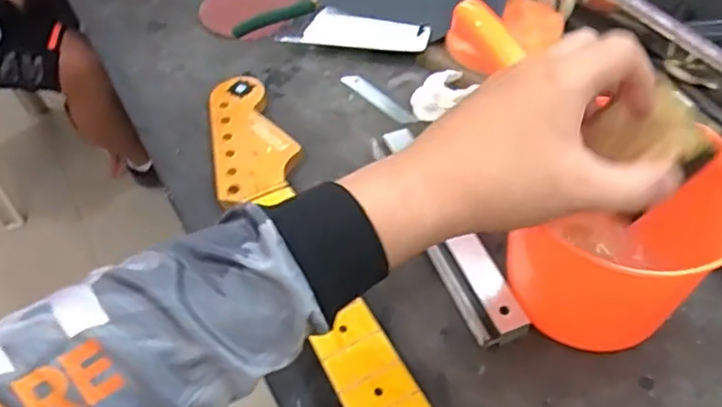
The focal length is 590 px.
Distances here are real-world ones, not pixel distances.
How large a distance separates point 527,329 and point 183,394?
0.880 feet

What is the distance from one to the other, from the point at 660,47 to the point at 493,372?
44.1 centimetres

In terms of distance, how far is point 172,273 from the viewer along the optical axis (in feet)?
0.898

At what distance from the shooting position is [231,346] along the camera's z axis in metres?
0.273

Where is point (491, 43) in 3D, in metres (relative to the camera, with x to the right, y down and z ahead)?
(0.109, -0.133, 0.491)

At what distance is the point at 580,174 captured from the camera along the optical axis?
302 millimetres

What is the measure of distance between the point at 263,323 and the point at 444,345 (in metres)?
0.199

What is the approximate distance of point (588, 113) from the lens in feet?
1.297

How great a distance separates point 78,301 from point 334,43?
0.489 metres

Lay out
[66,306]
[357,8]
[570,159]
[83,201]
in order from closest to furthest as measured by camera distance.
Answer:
1. [66,306]
2. [570,159]
3. [357,8]
4. [83,201]

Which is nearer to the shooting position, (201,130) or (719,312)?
(719,312)

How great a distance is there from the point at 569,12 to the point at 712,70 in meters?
0.161

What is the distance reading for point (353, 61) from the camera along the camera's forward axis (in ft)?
2.217

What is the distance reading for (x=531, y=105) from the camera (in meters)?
0.298

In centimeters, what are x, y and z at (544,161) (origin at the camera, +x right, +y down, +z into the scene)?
(9.4, -2.2, 29.8)

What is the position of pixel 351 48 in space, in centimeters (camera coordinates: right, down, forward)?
(-0.9, -17.7, 68.4)

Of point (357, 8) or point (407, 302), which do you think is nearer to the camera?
point (407, 302)

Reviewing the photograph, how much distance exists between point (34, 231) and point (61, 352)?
5.038 ft

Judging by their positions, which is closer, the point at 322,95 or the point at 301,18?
the point at 322,95

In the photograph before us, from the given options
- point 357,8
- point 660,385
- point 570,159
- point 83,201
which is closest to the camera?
point 570,159

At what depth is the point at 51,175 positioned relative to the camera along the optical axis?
5.507 feet

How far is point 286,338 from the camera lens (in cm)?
29.0

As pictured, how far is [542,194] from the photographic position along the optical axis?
303mm
